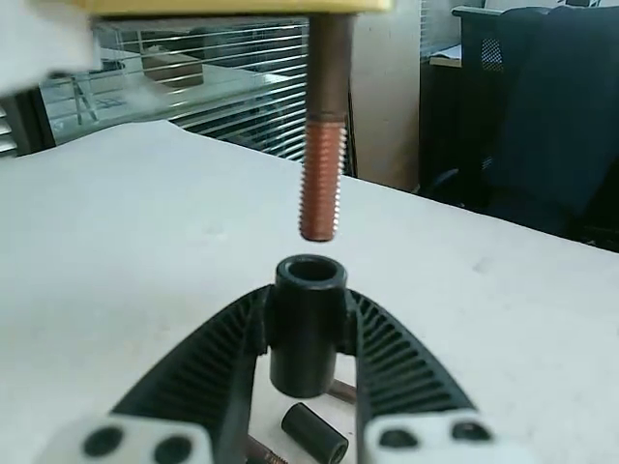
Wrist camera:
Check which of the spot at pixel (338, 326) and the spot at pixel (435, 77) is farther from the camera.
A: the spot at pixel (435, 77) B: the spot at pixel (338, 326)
A
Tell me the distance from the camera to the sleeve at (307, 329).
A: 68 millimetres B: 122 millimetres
B
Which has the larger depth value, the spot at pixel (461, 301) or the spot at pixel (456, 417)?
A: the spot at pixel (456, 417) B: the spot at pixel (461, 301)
B
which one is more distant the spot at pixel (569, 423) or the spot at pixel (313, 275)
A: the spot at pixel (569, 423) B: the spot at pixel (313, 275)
A
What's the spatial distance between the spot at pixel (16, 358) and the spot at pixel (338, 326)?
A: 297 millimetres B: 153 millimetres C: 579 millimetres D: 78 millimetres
A
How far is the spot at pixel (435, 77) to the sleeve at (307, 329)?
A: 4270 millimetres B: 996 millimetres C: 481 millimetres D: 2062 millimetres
D
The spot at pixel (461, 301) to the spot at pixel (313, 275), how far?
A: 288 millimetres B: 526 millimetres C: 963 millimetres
A
